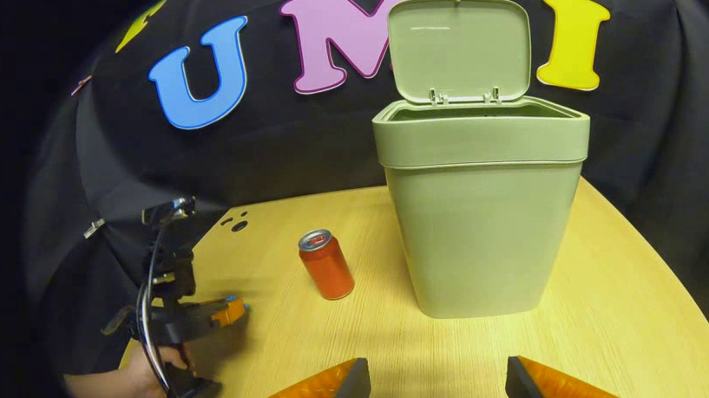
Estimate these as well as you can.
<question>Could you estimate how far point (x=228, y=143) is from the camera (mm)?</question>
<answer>690 mm</answer>
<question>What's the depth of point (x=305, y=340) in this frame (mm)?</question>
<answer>355 mm</answer>
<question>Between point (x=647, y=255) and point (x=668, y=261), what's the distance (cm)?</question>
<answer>36.1 cm</answer>
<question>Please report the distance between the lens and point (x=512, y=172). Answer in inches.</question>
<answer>8.1 in</answer>
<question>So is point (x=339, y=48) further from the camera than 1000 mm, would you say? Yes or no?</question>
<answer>no</answer>
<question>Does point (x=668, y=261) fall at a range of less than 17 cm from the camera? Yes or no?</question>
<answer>no</answer>
